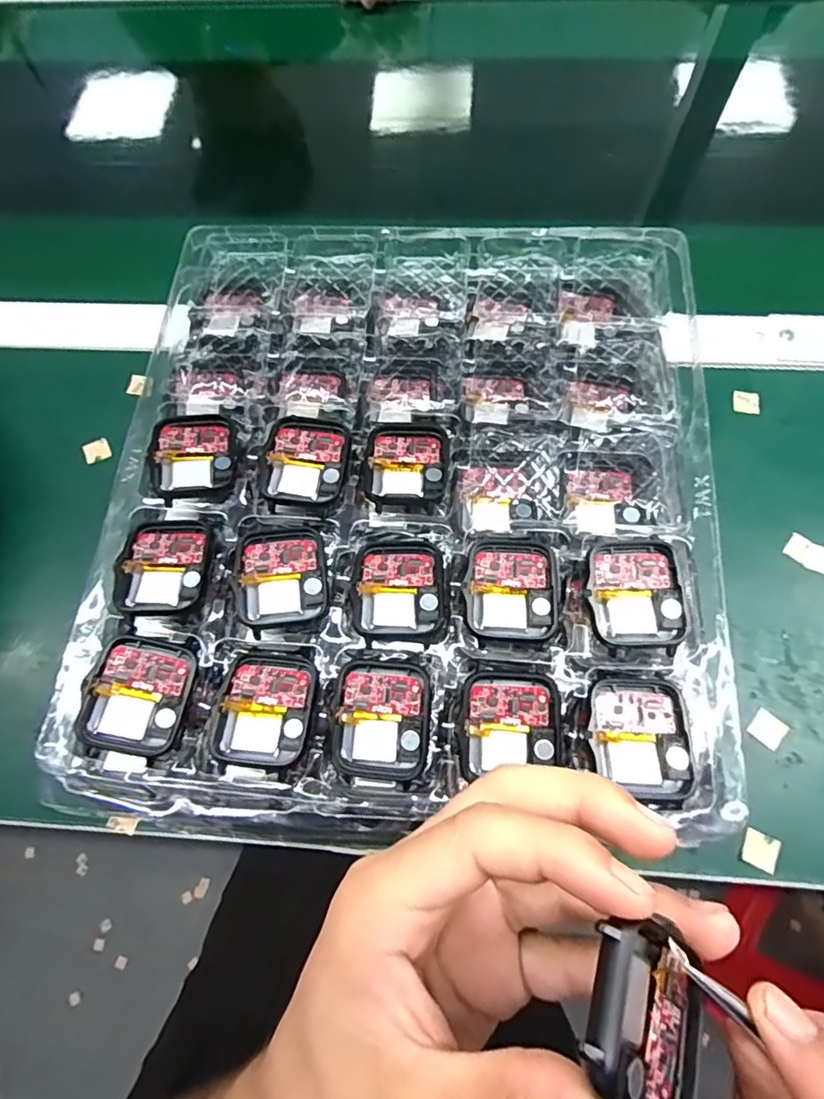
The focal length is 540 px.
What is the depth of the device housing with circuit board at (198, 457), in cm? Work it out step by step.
Edges: (149, 455), (236, 455)
Real size: about 4.0 cm
Size in pixels = 236 - 149 = 87 px
Depth = focal length * real size / size in pixels = 540 * 4.0 / 87 = 24.8 cm
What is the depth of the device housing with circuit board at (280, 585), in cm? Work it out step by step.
Edges: (280, 529), (280, 627)
Real size: about 4.2 cm
Size in pixels = 627 - 529 = 98 px
Depth = focal length * real size / size in pixels = 540 * 4.2 / 98 = 23.1 cm
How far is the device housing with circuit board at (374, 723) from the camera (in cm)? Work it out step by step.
Edges: (379, 666), (380, 780)
Real size: about 4.5 cm
Size in pixels = sqrt((380 - 379)^2 + (780 - 666)^2) = 114 px
Depth = focal length * real size / size in pixels = 540 * 4.5 / 114 = 21.3 cm
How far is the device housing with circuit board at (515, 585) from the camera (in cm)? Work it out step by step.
Edges: (512, 541), (512, 639)
Real size: about 4.2 cm
Size in pixels = 639 - 541 = 98 px
Depth = focal length * real size / size in pixels = 540 * 4.2 / 98 = 23.1 cm
